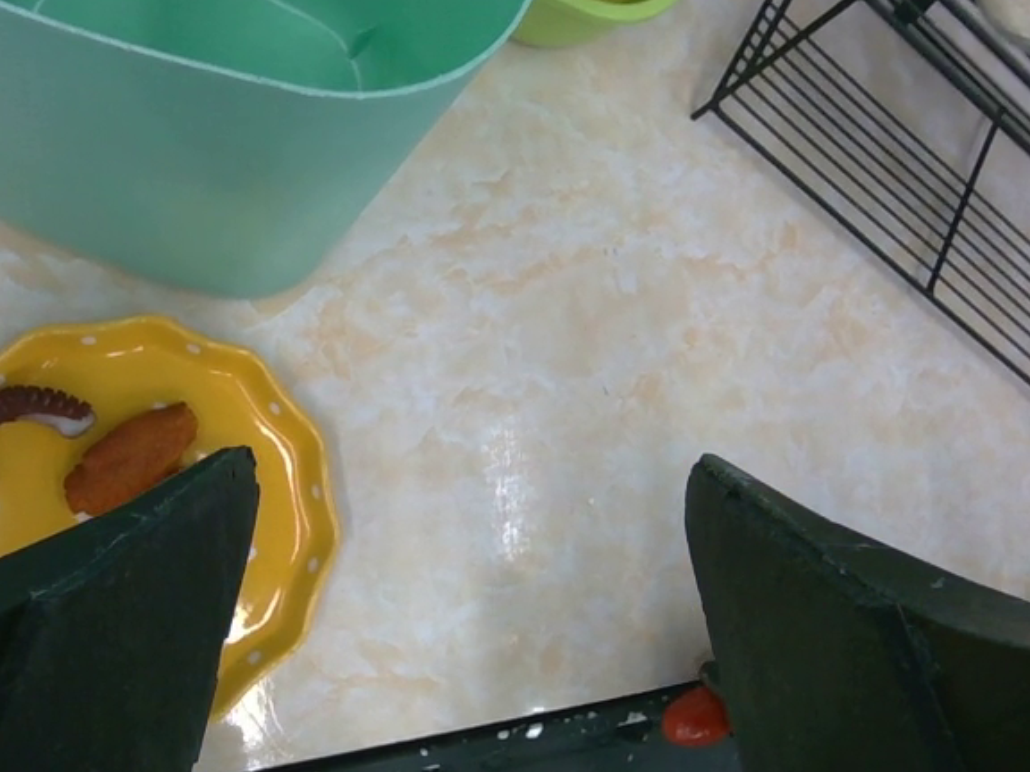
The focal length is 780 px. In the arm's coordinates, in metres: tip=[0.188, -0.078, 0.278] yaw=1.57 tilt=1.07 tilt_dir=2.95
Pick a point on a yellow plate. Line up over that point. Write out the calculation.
Yellow plate: pixel (283, 463)
Spot straight below the gripper: (301, 496)
Error right in the image ≈ -0.009 m
Error up in the image ≈ 0.016 m
Image right, in the arm's axes = (cos(yaw), sin(yaw)) = (cos(1.57), sin(1.57)) = (0.001, 1.000)
Image up, in the arm's axes = (-sin(yaw), cos(yaw)) = (-1.000, 0.001)
Move = error right × image right + error up × image up = -0.009 × (0.001, 1.000) + 0.016 × (-1.000, 0.001) = (-0.016, -0.009) m
Target = tip + move = (0.188, -0.078) + (-0.016, -0.009) = (0.172, -0.087) m
Length of the move = √((-0.016)² + (-0.009)²) = 0.018 m
Lined up before the move (within 0.02 m)? 0.018 < 0.02, so yes
